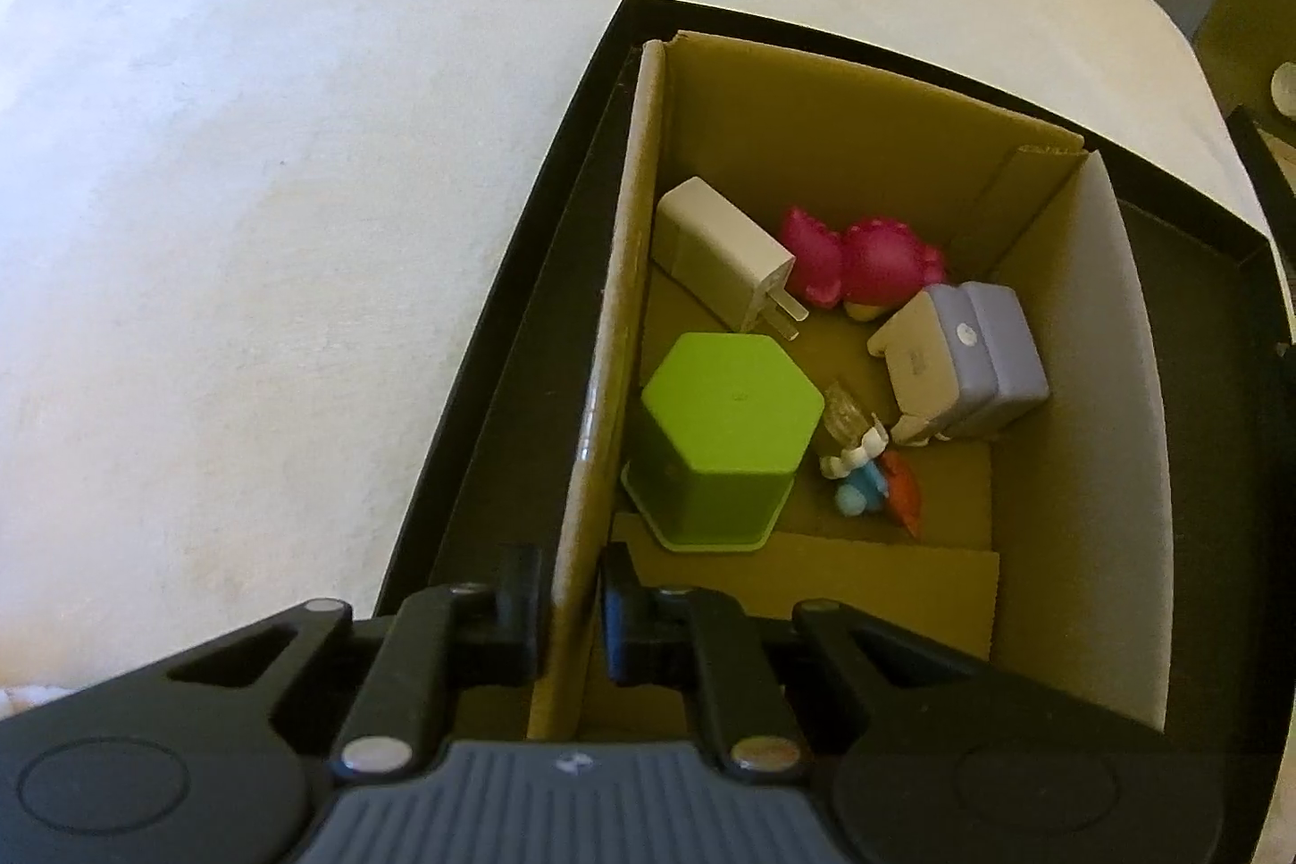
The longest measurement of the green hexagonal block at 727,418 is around 2.5 inches.
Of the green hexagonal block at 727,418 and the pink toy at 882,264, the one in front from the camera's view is the green hexagonal block.
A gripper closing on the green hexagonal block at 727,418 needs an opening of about 1.6 inches.
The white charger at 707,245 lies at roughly 7.7 inches from the camera.
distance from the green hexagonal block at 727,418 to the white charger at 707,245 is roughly 2.5 inches
